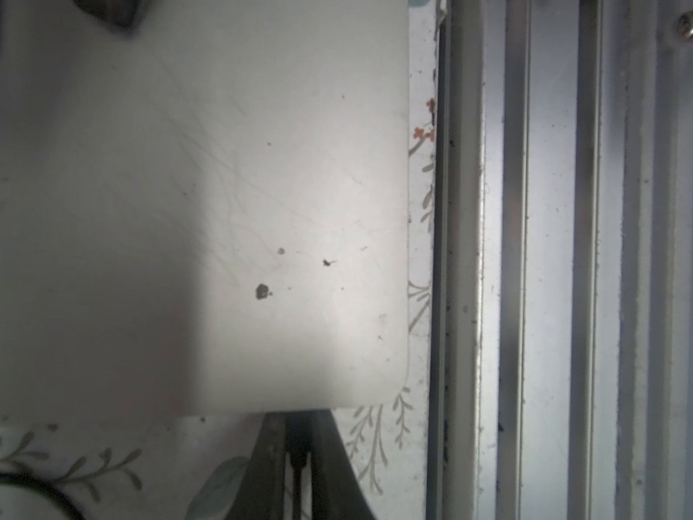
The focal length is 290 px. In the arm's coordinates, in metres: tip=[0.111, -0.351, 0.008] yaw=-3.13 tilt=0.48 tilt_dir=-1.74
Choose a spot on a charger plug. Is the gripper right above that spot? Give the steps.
Charger plug: at (297, 443)
Spot straight below the gripper: (307, 422)
Gap right in the image ~ -0.003 m
Gap up in the image ~ -0.002 m
Image right, in the arm's axes = (cos(yaw), sin(yaw)) = (cos(-3.13), sin(-3.13)) = (-1.000, -0.012)
Image up, in the arm's axes = (-sin(yaw), cos(yaw)) = (0.012, -1.000)
Move = gap right * image right + gap up * image up = -0.003 * (-1.000, -0.012) + (-0.002) * (0.012, -1.000) = (0.003, 0.002) m
Goal = tip + move = (0.111, -0.351) + (0.003, 0.002) = (0.114, -0.349) m
Distance to move = sqrt(0.003**2 + 0.002**2) = 0.004 m
Lined up (within 0.02 m)? 0.004 < 0.02, so yes
